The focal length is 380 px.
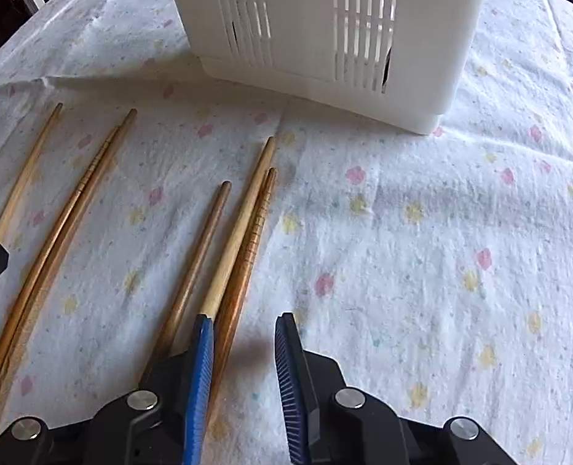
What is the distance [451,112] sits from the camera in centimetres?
17.7

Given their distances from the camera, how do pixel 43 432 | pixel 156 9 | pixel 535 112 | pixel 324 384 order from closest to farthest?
pixel 43 432 < pixel 324 384 < pixel 535 112 < pixel 156 9

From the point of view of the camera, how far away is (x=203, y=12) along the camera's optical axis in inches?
6.12

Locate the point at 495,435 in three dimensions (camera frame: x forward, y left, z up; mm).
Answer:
(110, -80, -74)

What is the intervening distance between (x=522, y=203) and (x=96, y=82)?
0.251 m

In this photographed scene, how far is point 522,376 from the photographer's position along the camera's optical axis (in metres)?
0.119

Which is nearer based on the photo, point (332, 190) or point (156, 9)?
point (332, 190)

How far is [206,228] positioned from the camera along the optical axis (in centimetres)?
15.0

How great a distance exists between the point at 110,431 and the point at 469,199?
0.156 meters

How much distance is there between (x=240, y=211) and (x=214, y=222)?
0.011m

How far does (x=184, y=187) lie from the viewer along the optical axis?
0.536ft

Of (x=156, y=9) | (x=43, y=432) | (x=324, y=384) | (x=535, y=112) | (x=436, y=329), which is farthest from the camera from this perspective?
(x=156, y=9)

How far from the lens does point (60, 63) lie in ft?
0.748

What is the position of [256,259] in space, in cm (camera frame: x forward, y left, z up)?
(14.7, 1.2, -1.0)

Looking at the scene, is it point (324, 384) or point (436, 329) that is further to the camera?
point (436, 329)

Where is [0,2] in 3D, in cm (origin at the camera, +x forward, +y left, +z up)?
(102.5, 115.3, 99.4)

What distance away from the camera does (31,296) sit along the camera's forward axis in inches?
5.64

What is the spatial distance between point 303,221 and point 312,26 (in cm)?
8.2

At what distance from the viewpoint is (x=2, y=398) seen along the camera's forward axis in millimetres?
122

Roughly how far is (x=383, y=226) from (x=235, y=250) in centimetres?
6.0

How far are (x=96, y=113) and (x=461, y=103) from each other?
0.206 m

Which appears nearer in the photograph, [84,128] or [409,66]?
[409,66]

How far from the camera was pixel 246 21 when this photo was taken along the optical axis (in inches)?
5.97
